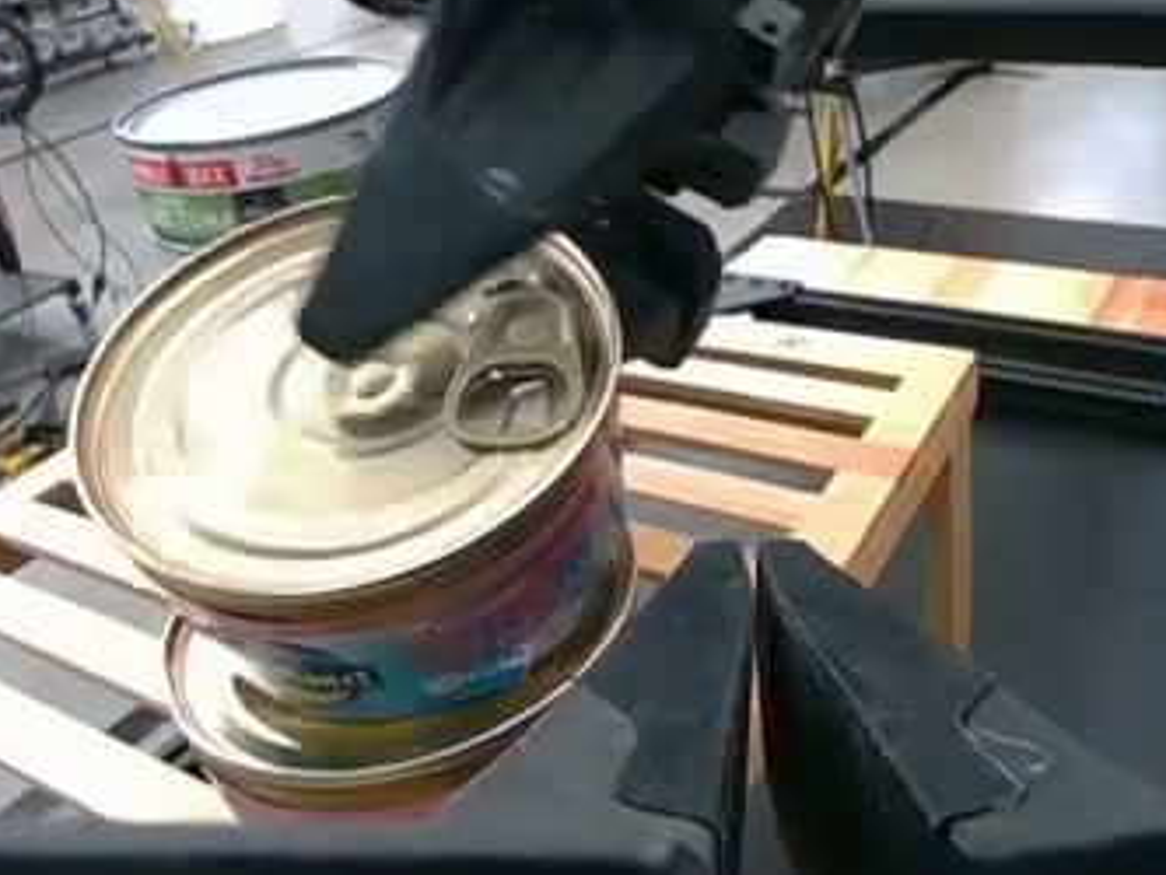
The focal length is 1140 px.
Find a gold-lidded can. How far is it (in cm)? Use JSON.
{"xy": [362, 505], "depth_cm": 16.2}
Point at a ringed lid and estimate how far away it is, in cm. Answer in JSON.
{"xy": [292, 477], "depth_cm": 16.6}
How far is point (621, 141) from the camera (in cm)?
17.6
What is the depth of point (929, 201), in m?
2.926
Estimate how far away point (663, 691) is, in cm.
7.2
